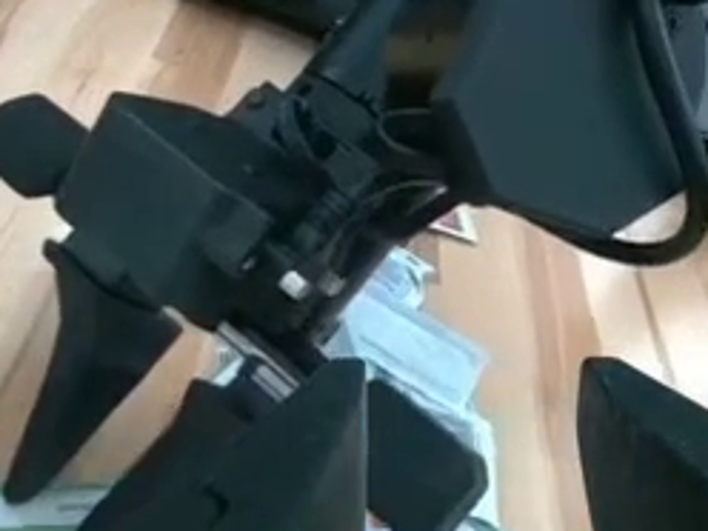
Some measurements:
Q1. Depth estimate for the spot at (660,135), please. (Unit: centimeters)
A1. 21.5cm

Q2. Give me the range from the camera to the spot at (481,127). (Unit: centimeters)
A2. 20.2cm

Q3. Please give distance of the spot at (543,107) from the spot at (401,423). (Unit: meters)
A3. 0.104m

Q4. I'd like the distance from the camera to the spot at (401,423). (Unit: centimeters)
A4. 26.4cm

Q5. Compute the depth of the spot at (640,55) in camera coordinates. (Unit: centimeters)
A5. 21.1cm

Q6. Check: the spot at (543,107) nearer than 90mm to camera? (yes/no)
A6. no

